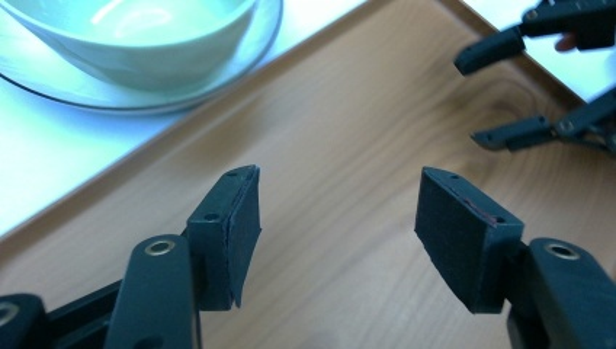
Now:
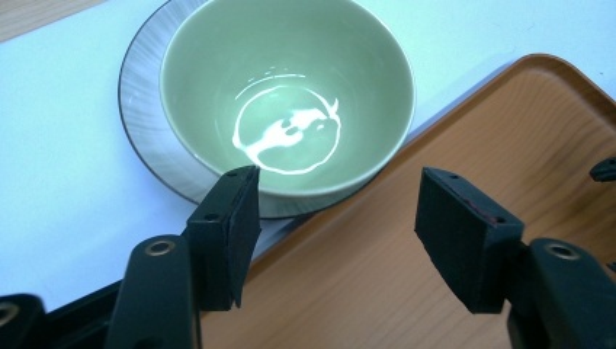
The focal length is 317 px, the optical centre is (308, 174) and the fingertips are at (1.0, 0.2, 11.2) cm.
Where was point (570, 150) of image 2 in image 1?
[448, 60]
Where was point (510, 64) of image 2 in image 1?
out of view
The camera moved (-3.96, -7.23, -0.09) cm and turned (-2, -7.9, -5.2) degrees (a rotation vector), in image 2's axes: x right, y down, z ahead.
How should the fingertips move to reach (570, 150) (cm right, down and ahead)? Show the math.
Match in image 1: (448, 60)
Lens distortion: small
With the camera's turn undone = (448, 60) rotated by (2, 7.9, 5.2) degrees = (518, 54)
Parallax in y = 54 - 150 = -96 px
Pixels from centre = 54 - 174 = -120 px
Depth = (focal length * move down - pixels from centre * move ahead) / parallax = (317 * (-7.23) - (-120) * (-0.09)) / (-96) = (-2291.91 - 10.8) / (-96) = -2302.71 / (-96) = 24.0 cm
Right of the camera: about 20.1 cm
Down from the camera: about -1.9 cm
Offset = (right, down, depth) - fingertips = (20.1, -1.9, 24.0) - (1.0, 0.2, 11.2) = (19.1, -2.1, 12.8) cm
Between the fingers? no
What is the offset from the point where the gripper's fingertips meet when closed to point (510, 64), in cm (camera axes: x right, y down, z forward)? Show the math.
Match in image 1: out of view, so can't triangulate
Estimated depth: about 24.2 cm
Right of the camera: about 15.7 cm
Down from the camera: about -8.5 cm
Offset = (right, down, depth) - fingertips = (15.7, -8.5, 24.2) - (1.0, 0.2, 11.2) = (14.7, -8.7, 13.0) cm
Between the fingers? no
